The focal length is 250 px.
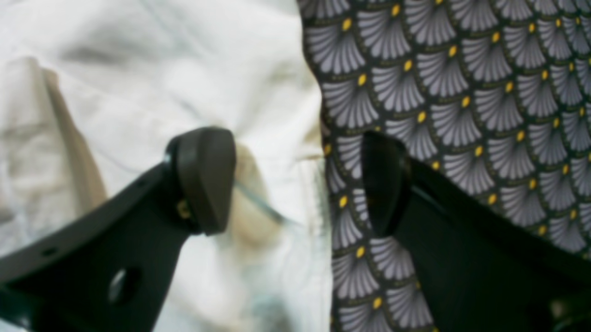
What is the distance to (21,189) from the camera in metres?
0.102

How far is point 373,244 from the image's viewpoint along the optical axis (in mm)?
132

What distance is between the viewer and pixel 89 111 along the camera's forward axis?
0.110m

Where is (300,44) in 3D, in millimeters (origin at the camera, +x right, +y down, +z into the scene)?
(2, -55, 114)

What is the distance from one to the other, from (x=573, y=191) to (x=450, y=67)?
0.106 metres

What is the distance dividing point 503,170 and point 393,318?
0.102 m

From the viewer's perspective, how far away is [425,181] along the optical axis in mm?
70

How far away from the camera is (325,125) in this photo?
4.89 inches

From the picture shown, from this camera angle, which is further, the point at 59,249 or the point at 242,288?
the point at 242,288

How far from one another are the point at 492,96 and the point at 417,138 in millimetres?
50

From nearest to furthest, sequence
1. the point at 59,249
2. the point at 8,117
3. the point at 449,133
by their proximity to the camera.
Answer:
the point at 59,249
the point at 8,117
the point at 449,133

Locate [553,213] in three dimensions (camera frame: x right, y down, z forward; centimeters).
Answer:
(15.0, 2.7, 14.5)

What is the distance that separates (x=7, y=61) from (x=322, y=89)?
0.137 m

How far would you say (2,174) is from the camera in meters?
0.100

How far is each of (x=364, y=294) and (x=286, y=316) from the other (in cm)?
4.2

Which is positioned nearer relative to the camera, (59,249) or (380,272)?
(59,249)

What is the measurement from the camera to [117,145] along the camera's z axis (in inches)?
4.40

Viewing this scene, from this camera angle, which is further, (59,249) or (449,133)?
(449,133)

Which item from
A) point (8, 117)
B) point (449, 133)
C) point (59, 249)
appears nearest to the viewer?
point (59, 249)

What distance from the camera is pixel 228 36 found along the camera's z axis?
0.361 ft

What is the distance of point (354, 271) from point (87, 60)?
16.0cm

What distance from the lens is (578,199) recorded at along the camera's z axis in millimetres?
146

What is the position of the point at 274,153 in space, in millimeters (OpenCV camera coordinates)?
(-10, -6, 115)
